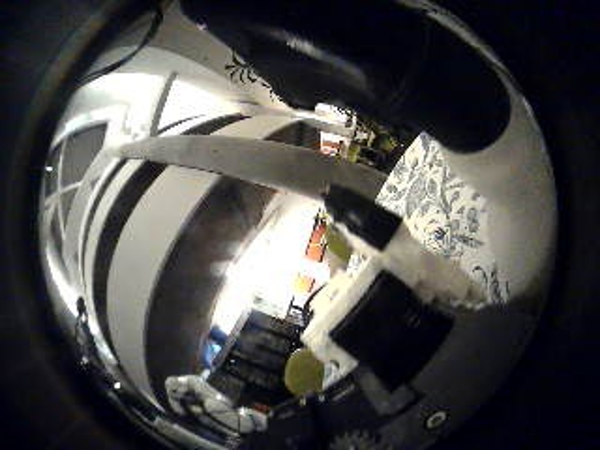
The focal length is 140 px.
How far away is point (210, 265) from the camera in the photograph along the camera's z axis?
2.185m

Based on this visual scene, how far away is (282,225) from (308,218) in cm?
107.0

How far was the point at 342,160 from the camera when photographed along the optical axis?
1506mm

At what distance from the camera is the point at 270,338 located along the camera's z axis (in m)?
3.293

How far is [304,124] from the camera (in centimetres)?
390.2

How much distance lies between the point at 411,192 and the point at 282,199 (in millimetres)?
5250

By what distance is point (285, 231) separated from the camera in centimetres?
558.2

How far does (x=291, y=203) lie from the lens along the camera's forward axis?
5.567m

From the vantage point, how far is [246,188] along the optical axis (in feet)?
8.063

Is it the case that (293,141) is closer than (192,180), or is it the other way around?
(192,180)

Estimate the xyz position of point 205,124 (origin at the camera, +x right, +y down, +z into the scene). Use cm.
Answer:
(-251.0, -263.8, 298.2)

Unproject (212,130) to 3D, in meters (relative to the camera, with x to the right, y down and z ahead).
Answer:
(-2.441, -2.631, 3.302)

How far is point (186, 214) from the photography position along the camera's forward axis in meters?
1.508

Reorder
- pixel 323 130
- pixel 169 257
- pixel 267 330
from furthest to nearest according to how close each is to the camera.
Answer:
1. pixel 323 130
2. pixel 267 330
3. pixel 169 257

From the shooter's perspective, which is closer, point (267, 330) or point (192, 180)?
point (192, 180)

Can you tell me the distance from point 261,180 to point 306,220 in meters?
3.965

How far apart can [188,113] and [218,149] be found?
3032 mm

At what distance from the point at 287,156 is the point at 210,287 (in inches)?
105.90

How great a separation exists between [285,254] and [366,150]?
4.230 metres

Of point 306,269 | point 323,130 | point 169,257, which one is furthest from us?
point 306,269

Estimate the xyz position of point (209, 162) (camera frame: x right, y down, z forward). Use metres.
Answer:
(-1.283, -0.860, 1.783)

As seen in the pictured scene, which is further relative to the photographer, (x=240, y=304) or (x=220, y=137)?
(x=240, y=304)

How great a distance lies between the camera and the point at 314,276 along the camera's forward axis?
5.075m
